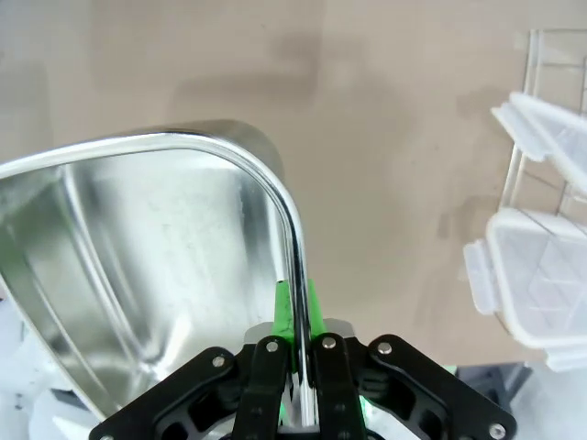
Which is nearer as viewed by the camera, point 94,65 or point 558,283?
point 558,283

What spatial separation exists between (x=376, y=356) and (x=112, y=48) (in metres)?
0.348

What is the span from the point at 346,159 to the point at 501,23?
0.213m

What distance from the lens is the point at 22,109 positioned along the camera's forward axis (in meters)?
0.295

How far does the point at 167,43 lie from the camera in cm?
26.6

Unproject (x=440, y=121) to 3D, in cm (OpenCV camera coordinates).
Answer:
(13.7, -9.8, 28.2)

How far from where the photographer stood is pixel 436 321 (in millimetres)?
379

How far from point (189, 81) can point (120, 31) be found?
0.318 ft

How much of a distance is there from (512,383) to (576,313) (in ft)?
6.447

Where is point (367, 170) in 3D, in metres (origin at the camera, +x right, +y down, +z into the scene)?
(0.069, -0.053, 0.308)

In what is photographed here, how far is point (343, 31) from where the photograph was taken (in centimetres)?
25.5

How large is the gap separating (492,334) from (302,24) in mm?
440

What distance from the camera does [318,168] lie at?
12.21 inches

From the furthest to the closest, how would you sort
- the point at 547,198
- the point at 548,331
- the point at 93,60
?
the point at 547,198 → the point at 93,60 → the point at 548,331

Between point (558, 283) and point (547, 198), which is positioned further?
point (547, 198)

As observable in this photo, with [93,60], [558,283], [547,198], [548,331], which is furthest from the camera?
[547,198]

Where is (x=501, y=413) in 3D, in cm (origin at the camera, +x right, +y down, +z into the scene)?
(5.4, 4.9, 6.5)

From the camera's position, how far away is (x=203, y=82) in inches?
11.07

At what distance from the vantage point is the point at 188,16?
0.834 feet

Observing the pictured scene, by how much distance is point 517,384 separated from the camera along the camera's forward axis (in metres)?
1.571

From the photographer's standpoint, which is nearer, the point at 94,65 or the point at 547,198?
the point at 94,65

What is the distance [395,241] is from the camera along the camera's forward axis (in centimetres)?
33.7

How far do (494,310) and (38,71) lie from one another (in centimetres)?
51.5
